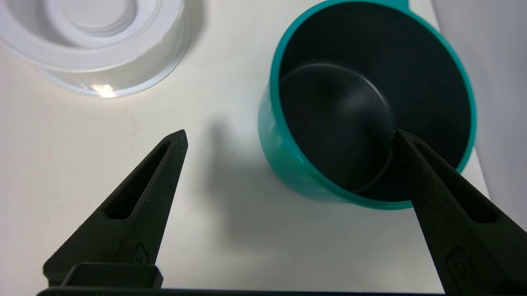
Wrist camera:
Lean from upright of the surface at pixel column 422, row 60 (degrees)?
4

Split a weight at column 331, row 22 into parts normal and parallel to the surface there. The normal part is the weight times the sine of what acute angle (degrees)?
3

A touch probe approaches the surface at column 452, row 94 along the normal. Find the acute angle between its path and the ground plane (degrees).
6

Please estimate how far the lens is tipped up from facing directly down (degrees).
17

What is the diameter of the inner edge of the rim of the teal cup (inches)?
4.4

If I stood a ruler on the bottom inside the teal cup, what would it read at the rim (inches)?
2.6

